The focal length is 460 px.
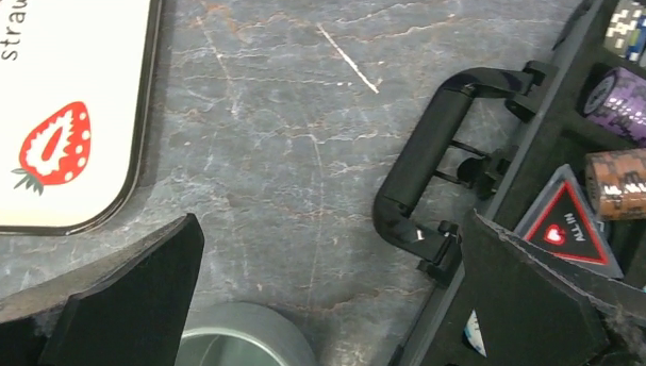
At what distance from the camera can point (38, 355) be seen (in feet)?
0.228

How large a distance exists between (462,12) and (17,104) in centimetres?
32.6

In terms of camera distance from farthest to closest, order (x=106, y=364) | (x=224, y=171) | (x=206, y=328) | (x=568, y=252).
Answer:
(x=224, y=171) → (x=568, y=252) → (x=206, y=328) → (x=106, y=364)

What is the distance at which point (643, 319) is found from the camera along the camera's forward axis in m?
0.065

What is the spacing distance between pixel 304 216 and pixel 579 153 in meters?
0.178

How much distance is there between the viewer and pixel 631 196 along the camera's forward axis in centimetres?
24.2

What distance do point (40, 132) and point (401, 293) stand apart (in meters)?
0.265

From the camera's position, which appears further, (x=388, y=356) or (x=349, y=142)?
(x=349, y=142)

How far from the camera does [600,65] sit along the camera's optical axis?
0.284 metres

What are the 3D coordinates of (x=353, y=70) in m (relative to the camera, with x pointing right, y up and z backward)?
(0.023, 0.082, -0.333)

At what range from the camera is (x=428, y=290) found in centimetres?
28.7

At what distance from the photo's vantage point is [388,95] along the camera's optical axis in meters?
0.330

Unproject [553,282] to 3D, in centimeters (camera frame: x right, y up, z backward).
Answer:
(4.5, -1.9, -8.8)

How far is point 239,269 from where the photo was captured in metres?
0.302

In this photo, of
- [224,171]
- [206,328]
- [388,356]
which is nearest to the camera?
[206,328]

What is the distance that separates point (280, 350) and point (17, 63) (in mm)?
273

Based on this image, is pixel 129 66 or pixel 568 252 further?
pixel 129 66

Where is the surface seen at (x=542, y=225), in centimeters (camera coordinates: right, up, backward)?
(12.7, -2.4, -26.3)

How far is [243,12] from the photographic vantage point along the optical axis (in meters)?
0.340

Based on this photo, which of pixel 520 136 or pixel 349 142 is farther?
pixel 349 142

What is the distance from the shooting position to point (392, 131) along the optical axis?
0.324 m

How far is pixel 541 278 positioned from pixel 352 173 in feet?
0.750

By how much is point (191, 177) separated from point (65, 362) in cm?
24.5
